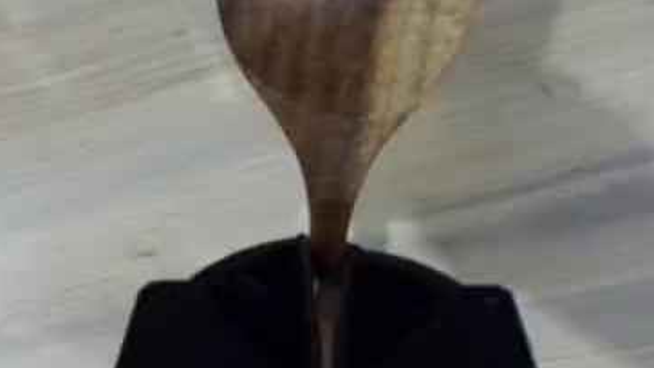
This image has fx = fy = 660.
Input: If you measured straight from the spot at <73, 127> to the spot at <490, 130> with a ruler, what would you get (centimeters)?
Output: around 18.9 centimeters
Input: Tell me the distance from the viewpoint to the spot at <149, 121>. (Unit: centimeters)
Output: around 30.1 centimeters
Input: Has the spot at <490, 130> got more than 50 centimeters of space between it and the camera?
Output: no
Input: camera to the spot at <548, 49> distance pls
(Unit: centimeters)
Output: around 27.4 centimeters
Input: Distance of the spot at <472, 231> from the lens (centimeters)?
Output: around 30.9 centimeters
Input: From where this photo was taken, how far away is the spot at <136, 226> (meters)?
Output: around 0.323 meters
